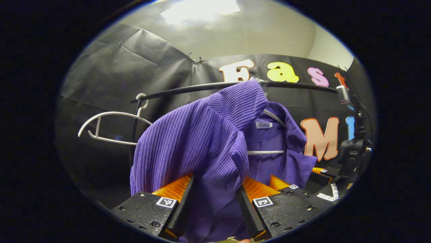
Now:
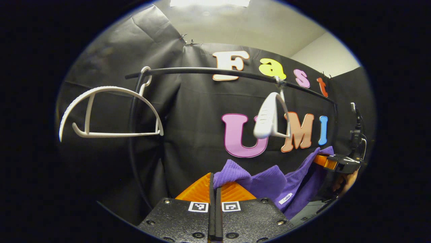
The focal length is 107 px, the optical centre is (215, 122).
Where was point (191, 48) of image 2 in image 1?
[200, 65]
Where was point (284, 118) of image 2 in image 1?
[301, 128]
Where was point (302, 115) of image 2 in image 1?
[325, 120]
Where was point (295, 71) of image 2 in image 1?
[308, 70]
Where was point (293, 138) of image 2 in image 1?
[314, 149]
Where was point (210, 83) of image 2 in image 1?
hidden
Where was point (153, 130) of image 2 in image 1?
hidden
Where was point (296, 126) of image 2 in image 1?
[317, 135]
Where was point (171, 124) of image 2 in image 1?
hidden
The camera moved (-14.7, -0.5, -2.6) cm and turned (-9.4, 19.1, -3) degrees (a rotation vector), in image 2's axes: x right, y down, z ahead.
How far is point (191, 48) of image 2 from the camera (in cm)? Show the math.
In image 1: (200, 65)
Lens distortion: too large to triangulate
Depth: about 67.7 cm
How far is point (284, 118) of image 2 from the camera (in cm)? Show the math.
In image 1: (301, 128)
Lens distortion: too large to triangulate
Depth: about 57.2 cm
